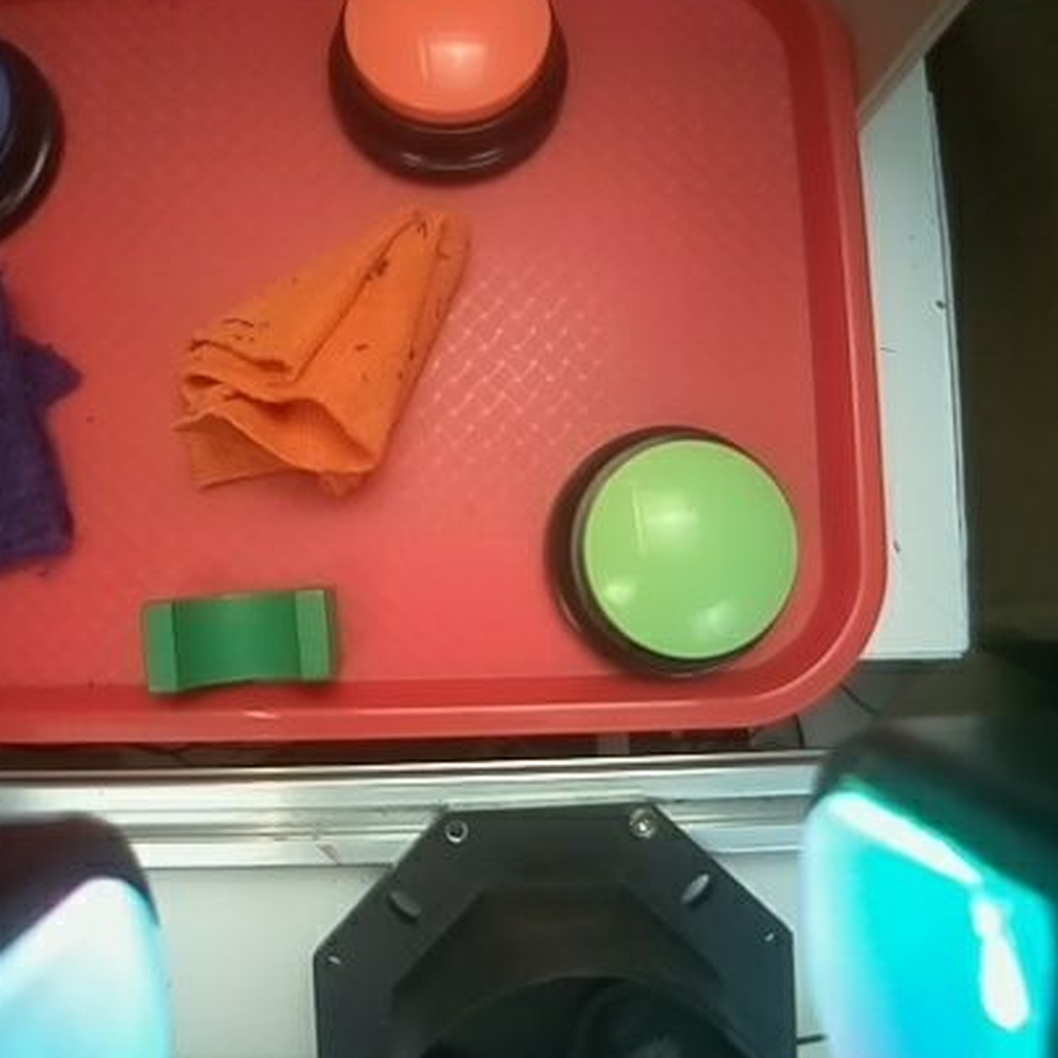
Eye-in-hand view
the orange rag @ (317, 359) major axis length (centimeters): 10.3
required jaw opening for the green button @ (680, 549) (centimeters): 7.2
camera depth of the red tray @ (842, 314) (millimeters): 306
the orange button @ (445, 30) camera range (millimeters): 282
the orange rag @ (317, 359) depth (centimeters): 26.2
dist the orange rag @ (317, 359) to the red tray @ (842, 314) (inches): 7.4
